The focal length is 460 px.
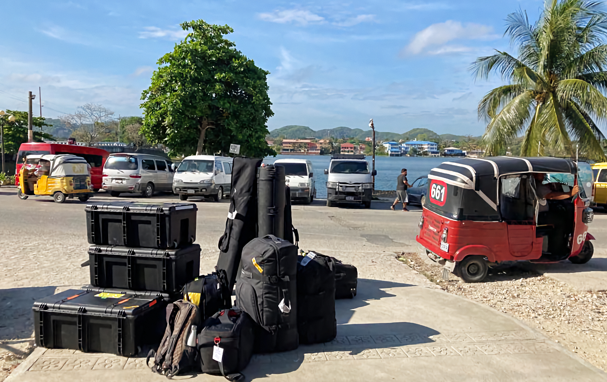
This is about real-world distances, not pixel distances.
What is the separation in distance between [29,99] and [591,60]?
99.9 feet

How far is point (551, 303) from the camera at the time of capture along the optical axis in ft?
21.0

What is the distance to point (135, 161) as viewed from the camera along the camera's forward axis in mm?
20797

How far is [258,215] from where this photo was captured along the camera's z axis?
5.43 meters

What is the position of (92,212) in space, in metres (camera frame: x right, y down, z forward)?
(-2.24, 0.22, 4.92)

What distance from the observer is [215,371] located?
12.9ft

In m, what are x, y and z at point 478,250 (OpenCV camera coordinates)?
(2.83, 0.97, 7.48)

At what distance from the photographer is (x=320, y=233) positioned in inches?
471

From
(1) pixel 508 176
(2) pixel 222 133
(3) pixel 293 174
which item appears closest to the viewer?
(1) pixel 508 176

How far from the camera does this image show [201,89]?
23.5 m

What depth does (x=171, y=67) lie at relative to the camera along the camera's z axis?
23609mm

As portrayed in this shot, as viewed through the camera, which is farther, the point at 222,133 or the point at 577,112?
the point at 222,133

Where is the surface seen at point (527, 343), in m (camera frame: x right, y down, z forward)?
(2.32, 1.59, 4.81)

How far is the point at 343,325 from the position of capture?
520cm

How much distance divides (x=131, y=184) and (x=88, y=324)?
17106 millimetres

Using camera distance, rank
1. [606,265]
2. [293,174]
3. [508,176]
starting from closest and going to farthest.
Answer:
[508,176] < [606,265] < [293,174]

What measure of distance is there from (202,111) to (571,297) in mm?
20077

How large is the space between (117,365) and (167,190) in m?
19.8

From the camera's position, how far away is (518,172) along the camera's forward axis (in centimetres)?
749

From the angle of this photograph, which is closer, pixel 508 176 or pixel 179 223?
pixel 179 223

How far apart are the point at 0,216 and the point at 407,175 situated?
53.6 m

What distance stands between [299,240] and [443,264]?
3.84m

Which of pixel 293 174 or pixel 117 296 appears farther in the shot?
pixel 293 174
